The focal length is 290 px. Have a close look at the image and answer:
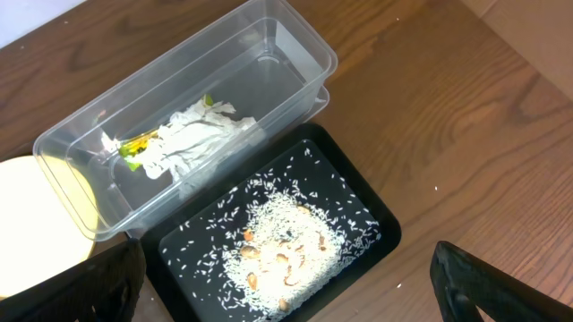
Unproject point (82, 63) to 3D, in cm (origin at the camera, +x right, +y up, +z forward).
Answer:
(-30.4, 14.5, 43.5)

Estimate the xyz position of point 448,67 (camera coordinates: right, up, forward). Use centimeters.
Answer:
(25.7, 14.4, 44.9)

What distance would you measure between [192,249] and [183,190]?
3.38 inches

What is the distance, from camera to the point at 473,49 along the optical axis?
458mm

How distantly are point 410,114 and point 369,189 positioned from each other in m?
0.140

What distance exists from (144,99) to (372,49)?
0.339 metres

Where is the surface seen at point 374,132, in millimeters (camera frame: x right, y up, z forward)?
(131, 39, 420)

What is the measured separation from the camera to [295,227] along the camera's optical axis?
380 millimetres

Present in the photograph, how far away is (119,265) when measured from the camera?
0.083 metres

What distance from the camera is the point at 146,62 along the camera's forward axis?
438 mm

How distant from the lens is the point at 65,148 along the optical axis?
0.321 m

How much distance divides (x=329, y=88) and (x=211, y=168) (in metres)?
0.212

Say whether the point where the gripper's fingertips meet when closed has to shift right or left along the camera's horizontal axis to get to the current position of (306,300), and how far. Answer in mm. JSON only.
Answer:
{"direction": "right", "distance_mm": 28}

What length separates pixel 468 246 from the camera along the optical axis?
384 millimetres

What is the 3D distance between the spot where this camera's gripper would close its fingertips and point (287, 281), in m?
0.293

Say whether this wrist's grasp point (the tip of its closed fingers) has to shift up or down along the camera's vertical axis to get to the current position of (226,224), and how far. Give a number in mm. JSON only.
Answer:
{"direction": "down", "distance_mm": 49}

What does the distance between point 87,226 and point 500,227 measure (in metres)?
0.496

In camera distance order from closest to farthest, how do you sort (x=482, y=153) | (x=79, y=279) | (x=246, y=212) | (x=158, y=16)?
1. (x=79, y=279)
2. (x=246, y=212)
3. (x=482, y=153)
4. (x=158, y=16)

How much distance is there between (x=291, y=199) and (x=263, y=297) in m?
0.127

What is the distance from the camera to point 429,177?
0.405 metres

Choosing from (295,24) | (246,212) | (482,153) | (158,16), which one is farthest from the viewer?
(158,16)

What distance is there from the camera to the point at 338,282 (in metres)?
0.363

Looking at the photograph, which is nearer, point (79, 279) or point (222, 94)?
point (79, 279)

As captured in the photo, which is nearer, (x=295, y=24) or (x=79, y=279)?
(x=79, y=279)

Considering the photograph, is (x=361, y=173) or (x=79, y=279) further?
(x=361, y=173)

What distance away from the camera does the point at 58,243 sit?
0.365 metres

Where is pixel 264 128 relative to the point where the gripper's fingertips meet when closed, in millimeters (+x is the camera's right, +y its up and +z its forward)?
(-23, 73, 253)
